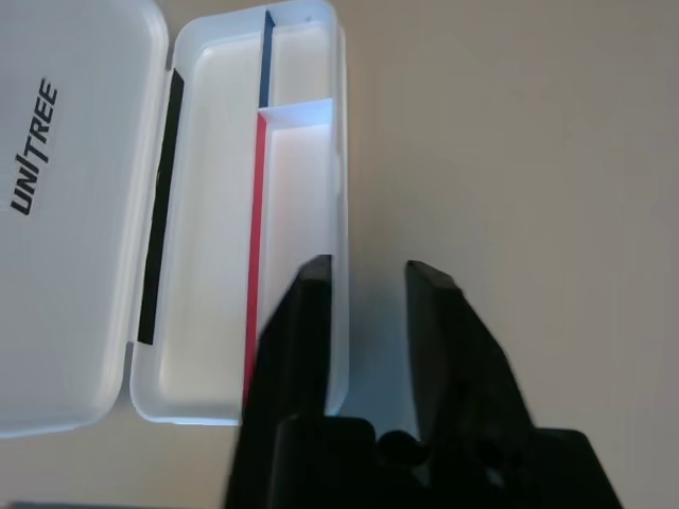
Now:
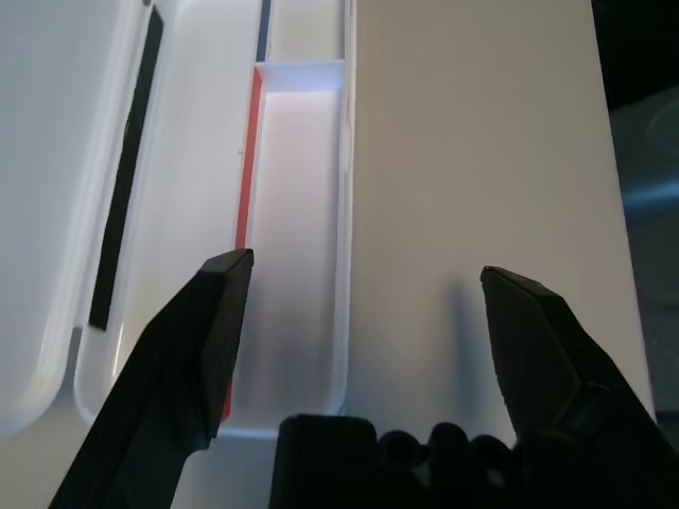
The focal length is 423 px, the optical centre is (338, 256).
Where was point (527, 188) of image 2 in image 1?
out of view
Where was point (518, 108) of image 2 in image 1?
out of view
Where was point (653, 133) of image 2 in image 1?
out of view
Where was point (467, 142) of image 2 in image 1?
out of view
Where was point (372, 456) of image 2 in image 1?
on the gripper
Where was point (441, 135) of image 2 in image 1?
out of view
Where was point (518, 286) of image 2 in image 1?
on the gripper
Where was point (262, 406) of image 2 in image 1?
hidden
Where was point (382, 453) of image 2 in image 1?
on the gripper
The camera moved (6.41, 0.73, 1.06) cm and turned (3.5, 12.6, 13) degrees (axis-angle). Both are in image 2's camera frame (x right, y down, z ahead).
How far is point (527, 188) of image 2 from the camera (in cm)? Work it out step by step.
In image 1: out of view, so can't triangulate
Estimated depth ≈ 14.8 cm
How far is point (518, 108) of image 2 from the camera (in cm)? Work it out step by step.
In image 1: out of view, so can't triangulate
Estimated depth ≈ 15.8 cm
